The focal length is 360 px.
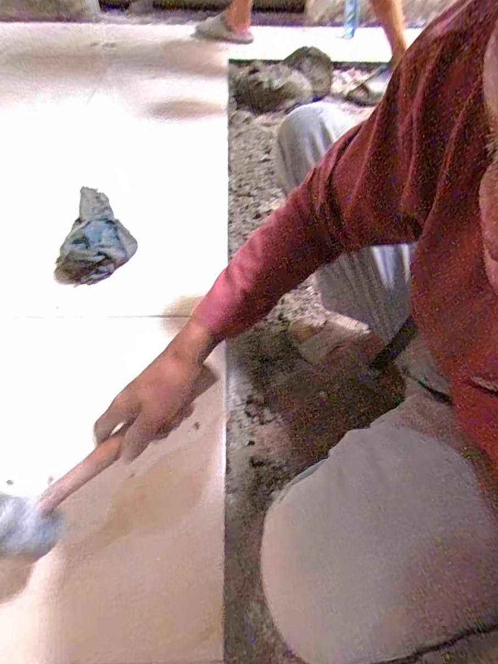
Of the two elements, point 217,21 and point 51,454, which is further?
point 217,21

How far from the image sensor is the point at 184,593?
1.465 feet

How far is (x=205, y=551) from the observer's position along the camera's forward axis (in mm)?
476

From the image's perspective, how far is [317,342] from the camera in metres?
0.691

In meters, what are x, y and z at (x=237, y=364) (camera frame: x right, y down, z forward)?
(-0.021, 0.059, 0.650)

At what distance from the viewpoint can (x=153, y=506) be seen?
0.504 metres

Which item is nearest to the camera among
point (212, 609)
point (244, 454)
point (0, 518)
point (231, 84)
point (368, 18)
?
point (0, 518)

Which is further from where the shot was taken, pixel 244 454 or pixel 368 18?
pixel 368 18

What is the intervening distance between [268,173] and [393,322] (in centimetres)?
73.5

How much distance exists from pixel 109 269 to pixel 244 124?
34.56 inches

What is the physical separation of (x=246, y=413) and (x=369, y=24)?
94.34 inches

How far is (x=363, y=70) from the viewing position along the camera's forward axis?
1.829 metres

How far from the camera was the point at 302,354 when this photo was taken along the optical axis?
0.682 metres

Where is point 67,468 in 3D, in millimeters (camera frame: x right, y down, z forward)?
(-270, 202, 540)

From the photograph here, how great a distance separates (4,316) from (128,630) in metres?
0.562

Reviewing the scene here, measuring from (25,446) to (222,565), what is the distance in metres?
0.341

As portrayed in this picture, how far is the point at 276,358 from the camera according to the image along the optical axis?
0.673m

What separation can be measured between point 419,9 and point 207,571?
291.5 cm

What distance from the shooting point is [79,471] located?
1.289ft

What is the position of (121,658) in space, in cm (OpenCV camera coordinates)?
(-14.2, 36.3, 40.4)

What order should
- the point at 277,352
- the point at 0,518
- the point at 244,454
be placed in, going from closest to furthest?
the point at 0,518, the point at 244,454, the point at 277,352

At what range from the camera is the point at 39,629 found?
41.7 cm
